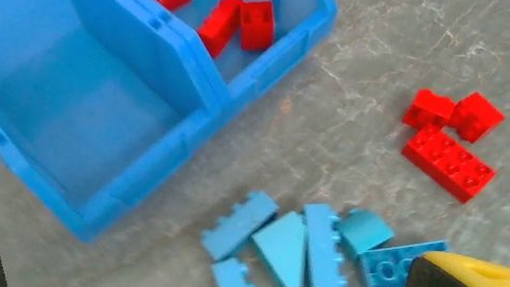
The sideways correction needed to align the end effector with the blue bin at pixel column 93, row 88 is 0.12m left.
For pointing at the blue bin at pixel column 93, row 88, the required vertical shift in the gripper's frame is down.
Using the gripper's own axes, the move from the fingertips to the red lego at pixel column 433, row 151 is 0.19m right, 0.11m down and 0.23m forward.
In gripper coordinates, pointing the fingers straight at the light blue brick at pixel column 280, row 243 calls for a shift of 0.06m right and 0.15m down.
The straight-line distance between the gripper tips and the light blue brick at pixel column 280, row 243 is 0.23m.
